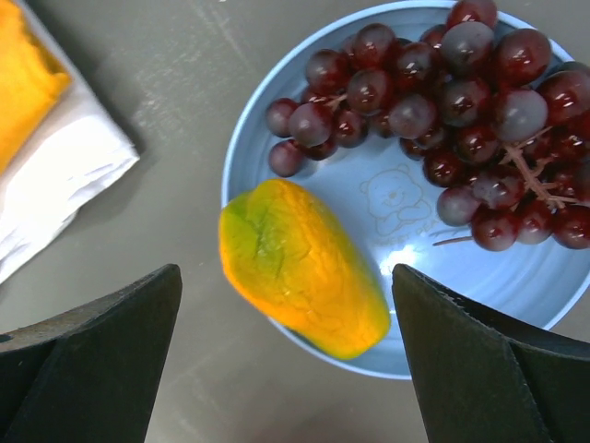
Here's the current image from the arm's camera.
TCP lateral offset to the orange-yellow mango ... Right: 6 mm
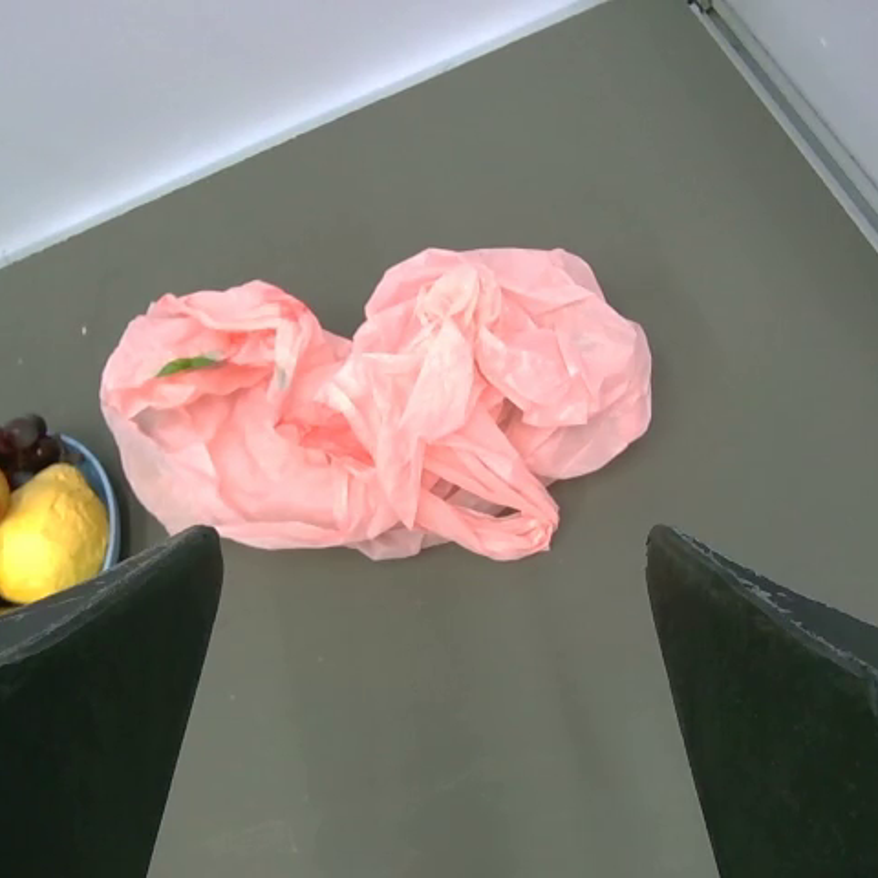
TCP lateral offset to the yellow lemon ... Left: 233 mm
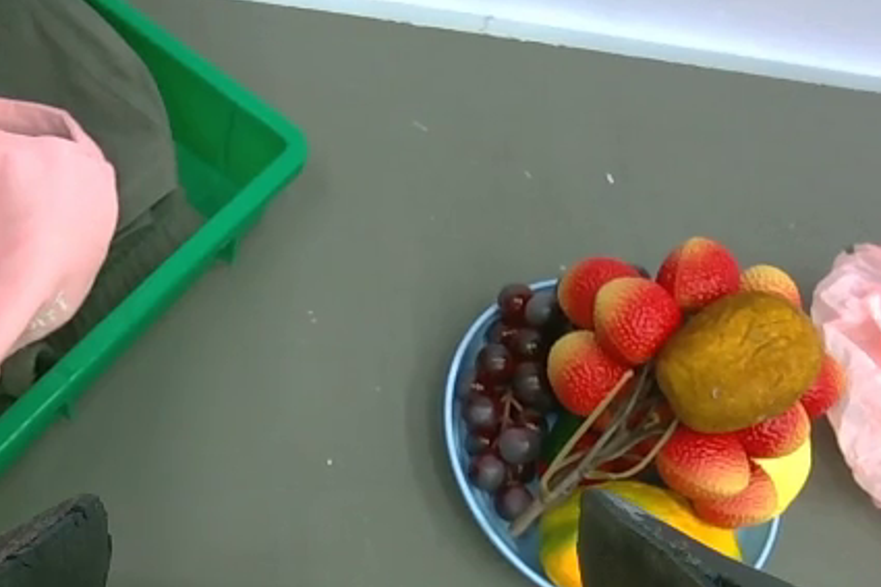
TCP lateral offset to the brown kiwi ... Right: 163 mm
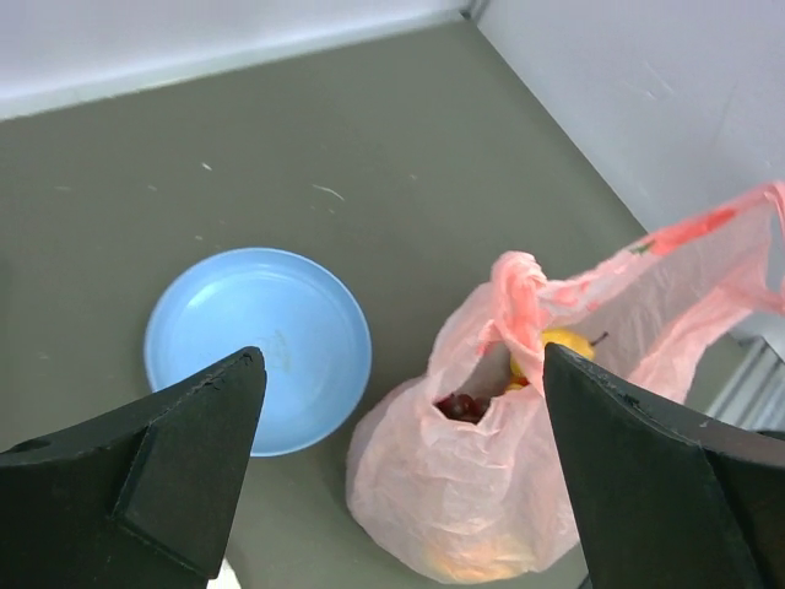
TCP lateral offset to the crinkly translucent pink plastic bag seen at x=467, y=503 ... Right: 43 mm
